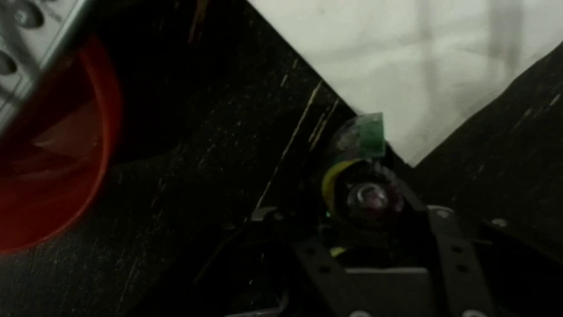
[INFO] range to point [474, 136]: 18 centimetres
[INFO] larger camera distance point [300, 127] or point [542, 229]: point [542, 229]
[INFO] range point [252, 125] to point [542, 229]: 21 centimetres
[INFO] point [24, 199] depth estimate: 15 centimetres
[INFO] Distance (point [474, 136], point [136, 182]): 19 centimetres
[INFO] point [136, 182] depth: 18 centimetres
[INFO] depth reading for point [252, 125]: 17 centimetres
